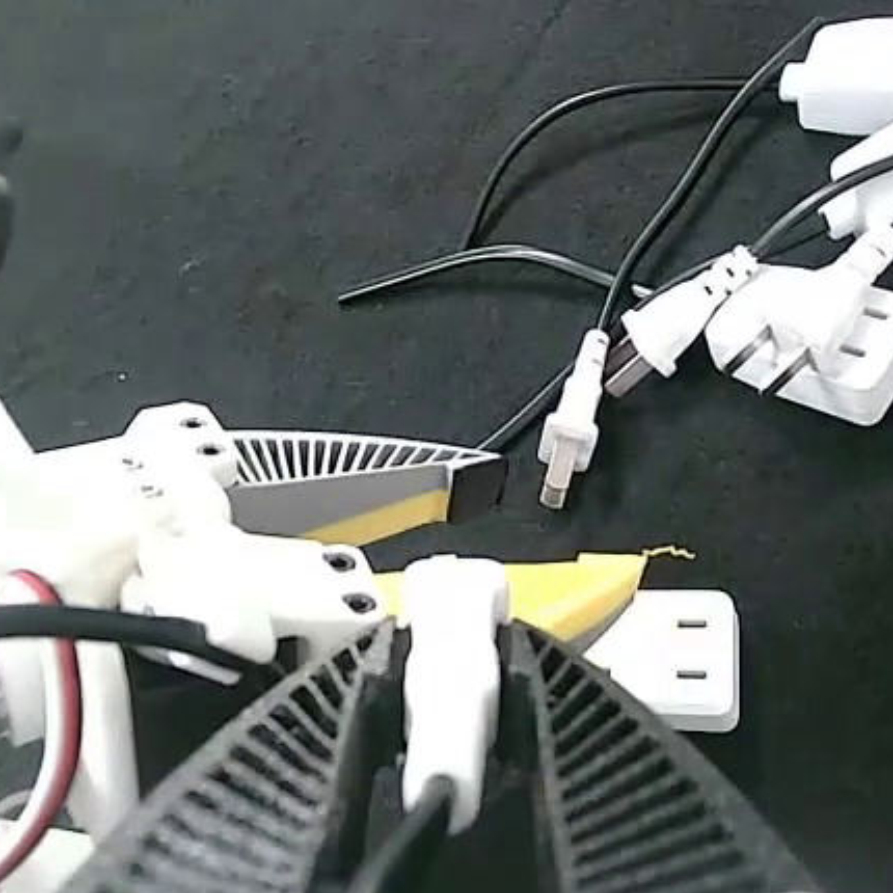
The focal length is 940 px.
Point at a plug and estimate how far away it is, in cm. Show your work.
Position in the image: (457, 688)
Endpoints: (403, 694), (499, 694)
Size in the image = 499 − 403 = 96 px
Actual size ≈ 1.2 cm
Distance = focal length × actual size ÷ size in the image = 940 × 1.2 ÷ 96 = 11.8 cm
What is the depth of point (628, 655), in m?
0.235
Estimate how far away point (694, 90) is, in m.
0.305
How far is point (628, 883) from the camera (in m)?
0.084
